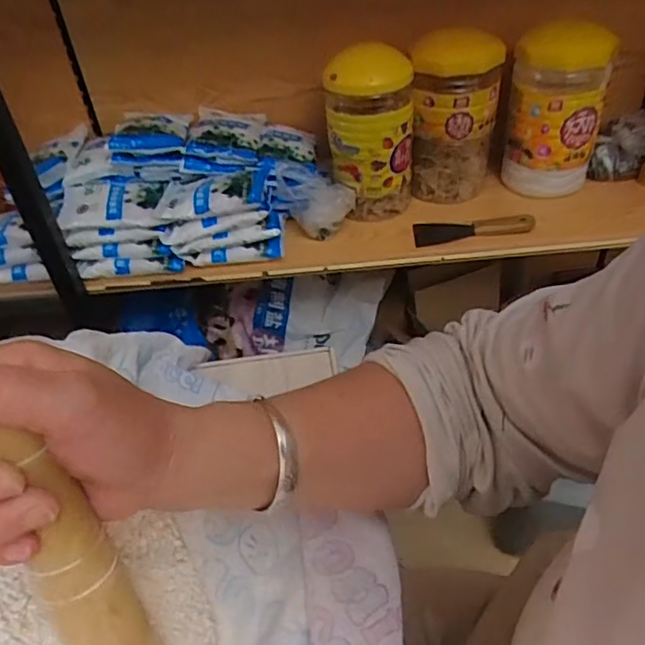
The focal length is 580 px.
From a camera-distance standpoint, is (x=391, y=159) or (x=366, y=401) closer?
(x=366, y=401)

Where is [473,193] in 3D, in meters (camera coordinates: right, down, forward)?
(0.259, -0.222, 0.999)

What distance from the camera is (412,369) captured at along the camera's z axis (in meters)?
0.33

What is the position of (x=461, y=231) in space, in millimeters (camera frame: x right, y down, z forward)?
(222, -145, 923)

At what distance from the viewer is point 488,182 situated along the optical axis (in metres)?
1.00

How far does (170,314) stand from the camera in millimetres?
1136

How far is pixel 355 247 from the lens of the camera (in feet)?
3.02

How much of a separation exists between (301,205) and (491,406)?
664 mm

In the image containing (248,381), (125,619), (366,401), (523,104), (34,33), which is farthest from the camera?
(523,104)

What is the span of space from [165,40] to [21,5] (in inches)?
14.87

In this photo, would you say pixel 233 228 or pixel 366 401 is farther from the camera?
pixel 233 228

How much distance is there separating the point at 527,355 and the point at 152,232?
687 mm

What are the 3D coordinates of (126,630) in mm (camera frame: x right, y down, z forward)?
(-89, 140, 264)

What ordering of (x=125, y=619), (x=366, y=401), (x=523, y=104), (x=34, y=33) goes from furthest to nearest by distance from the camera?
(x=523, y=104) > (x=34, y=33) > (x=366, y=401) > (x=125, y=619)

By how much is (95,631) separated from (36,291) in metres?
0.73

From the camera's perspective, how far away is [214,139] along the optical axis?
2.936 ft

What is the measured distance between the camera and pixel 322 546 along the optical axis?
1.135ft

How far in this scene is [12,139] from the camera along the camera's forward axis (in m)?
0.72

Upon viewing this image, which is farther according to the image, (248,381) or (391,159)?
(391,159)

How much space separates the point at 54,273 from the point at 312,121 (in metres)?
0.58

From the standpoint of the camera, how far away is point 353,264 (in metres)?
0.90

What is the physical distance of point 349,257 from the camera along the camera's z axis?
0.89 meters

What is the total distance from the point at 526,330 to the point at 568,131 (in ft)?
2.34
